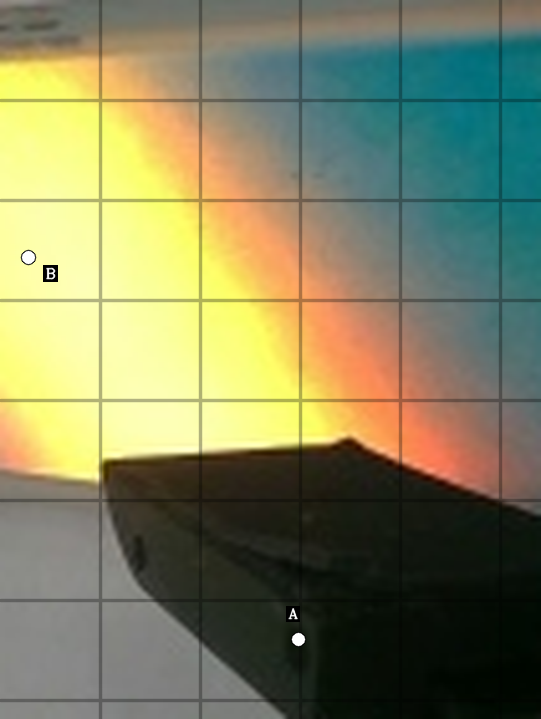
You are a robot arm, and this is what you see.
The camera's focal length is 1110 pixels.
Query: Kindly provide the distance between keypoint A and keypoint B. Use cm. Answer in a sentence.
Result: The vector from keypoint A to keypoint B has a length of 10.6 cm.
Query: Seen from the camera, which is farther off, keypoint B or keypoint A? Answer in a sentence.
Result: As for keypoint B and keypoint A, the farther away is keypoint B.
